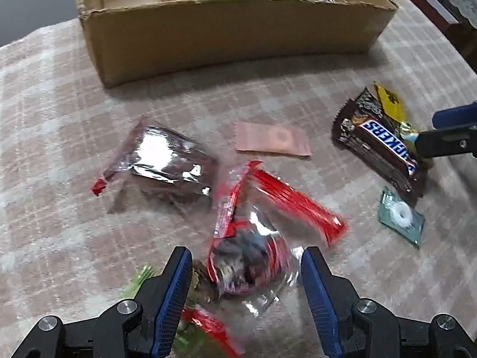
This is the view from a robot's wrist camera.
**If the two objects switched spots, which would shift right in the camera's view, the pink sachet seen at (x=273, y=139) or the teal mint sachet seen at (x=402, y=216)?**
The pink sachet

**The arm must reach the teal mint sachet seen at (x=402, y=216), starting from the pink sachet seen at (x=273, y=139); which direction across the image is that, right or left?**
Right

